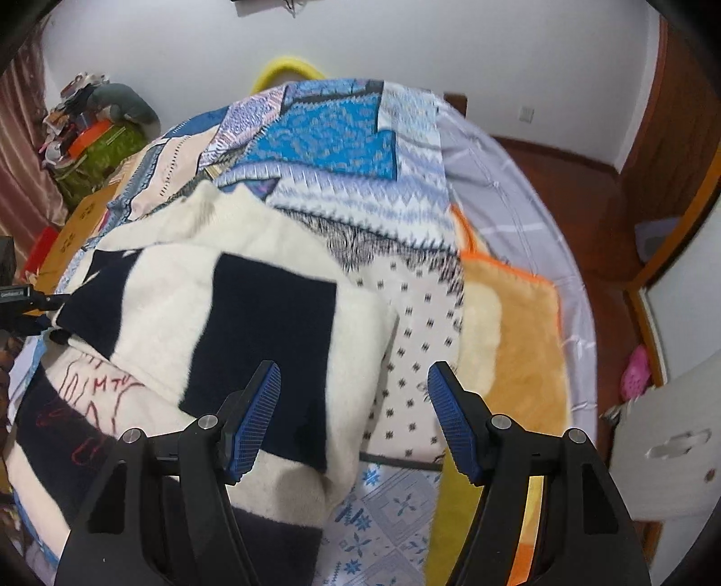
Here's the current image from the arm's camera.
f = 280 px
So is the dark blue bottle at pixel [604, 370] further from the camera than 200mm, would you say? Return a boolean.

not in this picture

Give a pixel on the pale dotted cloth, and its distance along the optical axis in millimeters.

[419, 325], 247mm

